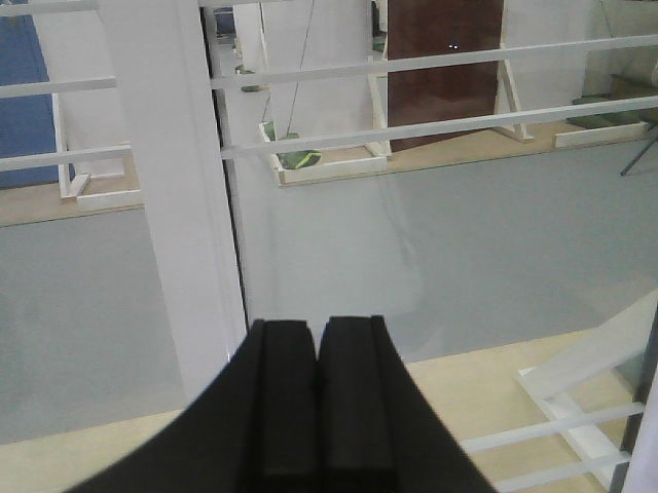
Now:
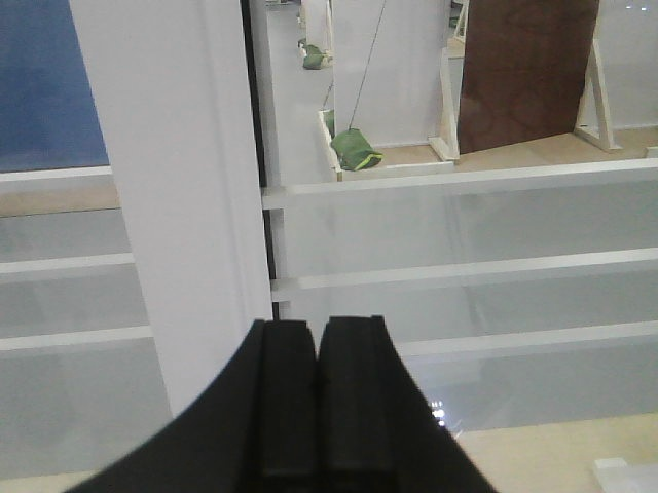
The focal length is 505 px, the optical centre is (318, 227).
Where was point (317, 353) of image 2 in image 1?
on the gripper
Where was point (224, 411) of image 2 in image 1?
on the gripper
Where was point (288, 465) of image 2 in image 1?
on the gripper
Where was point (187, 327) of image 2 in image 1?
[153, 104]
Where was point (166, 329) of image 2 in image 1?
[135, 110]
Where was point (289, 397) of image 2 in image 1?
on the gripper
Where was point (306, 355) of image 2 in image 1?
on the gripper
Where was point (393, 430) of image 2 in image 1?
on the gripper
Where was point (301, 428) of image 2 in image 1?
on the gripper
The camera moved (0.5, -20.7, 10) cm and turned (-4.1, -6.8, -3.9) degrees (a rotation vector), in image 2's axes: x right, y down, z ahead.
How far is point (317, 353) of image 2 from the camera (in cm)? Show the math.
Match in image 1: it moves with the camera, so can't triangulate
Estimated depth ≈ 10.2 cm
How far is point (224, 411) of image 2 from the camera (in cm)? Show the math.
Match in image 1: it moves with the camera, so can't triangulate
Estimated depth ≈ 8.1 cm
